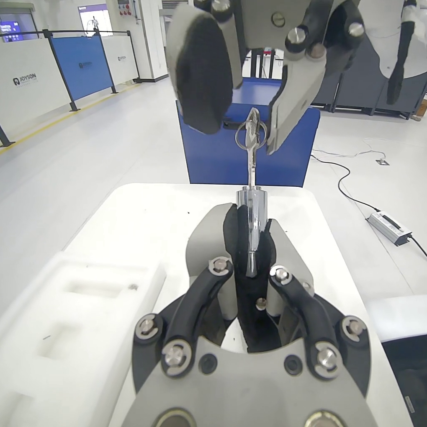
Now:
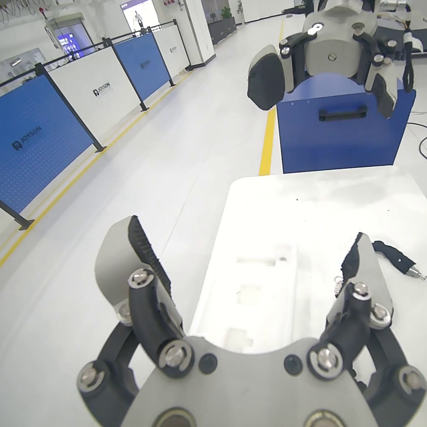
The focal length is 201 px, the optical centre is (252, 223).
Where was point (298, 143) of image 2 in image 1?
[203, 151]
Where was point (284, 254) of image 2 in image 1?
[137, 280]
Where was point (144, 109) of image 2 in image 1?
[74, 109]
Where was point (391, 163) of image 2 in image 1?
[300, 185]
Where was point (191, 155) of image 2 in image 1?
[114, 163]
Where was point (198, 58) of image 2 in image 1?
[148, 73]
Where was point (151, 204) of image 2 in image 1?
[46, 213]
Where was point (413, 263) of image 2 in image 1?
hidden
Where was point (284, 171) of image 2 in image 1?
[190, 182]
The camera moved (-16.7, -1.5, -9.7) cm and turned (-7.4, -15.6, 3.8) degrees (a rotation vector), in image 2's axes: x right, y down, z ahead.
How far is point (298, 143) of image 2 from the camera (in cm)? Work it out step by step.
Same point in image 1: (203, 151)
Lens distortion: small
Without the rotation = (203, 151) rotated by (7.4, 15.6, -3.8) degrees = (252, 125)
Shift in x = 252 − 298 = -46 px
Pixels from centre = 252 − 252 = 0 px
Depth = (focal length × move right − pixels from centre × move ahead) / shift = (201 × (-16.7) − 0 × (-9.7)) / (-46) = (-3356.7 − 0) / (-46) = -3356.7 / (-46) = 73.0 cm
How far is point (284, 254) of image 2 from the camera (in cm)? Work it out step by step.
Same point in image 1: (137, 280)
Lens distortion: small
Without the rotation = (137, 280) rotated by (7.4, 15.6, -3.8) degrees = (206, 253)
Shift in x = 206 − 284 = -78 px
Pixels from centre = 206 − 252 = -46 px
Depth = (focal length × move right − pixels from centre × move ahead) / shift = (201 × (-16.7) − (-46) × (-9.7)) / (-78) = (-3356.7 − 446.2) / (-78) = -3802.9 / (-78) = 48.8 cm
